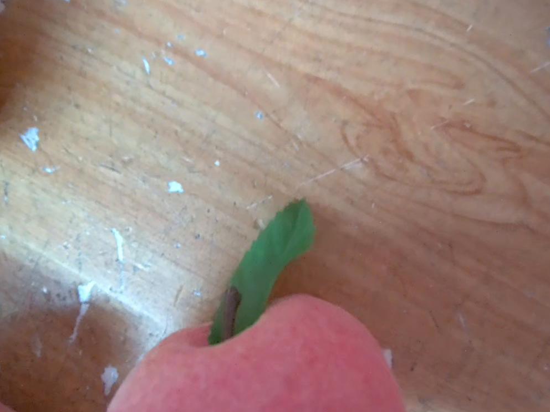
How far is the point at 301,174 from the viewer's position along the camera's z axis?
119 millimetres

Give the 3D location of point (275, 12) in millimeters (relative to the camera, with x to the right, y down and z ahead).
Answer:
(0, -54, 118)

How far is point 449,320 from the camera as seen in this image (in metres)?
0.119

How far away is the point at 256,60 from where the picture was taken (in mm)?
118

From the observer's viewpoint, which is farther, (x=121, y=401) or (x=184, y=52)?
(x=184, y=52)

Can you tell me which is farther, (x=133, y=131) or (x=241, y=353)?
(x=133, y=131)

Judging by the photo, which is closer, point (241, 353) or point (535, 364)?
point (241, 353)

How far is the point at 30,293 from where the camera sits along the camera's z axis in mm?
122

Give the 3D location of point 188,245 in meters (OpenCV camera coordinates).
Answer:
(-0.029, 0.012, 0.120)

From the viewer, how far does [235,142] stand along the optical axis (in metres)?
0.119

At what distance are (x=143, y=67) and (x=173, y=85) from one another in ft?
0.036

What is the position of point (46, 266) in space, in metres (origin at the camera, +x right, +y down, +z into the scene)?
(-0.078, 0.019, 0.121)

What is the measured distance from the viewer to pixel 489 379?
12.0 cm

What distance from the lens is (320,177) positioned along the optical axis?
0.390ft

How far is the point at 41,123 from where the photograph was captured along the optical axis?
0.394 ft

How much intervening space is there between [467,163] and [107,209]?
11.4 centimetres

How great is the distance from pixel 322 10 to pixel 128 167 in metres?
0.075

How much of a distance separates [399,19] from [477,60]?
26 millimetres

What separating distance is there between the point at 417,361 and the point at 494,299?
0.098ft

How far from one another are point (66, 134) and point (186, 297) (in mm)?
63

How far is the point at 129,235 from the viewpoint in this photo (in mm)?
121
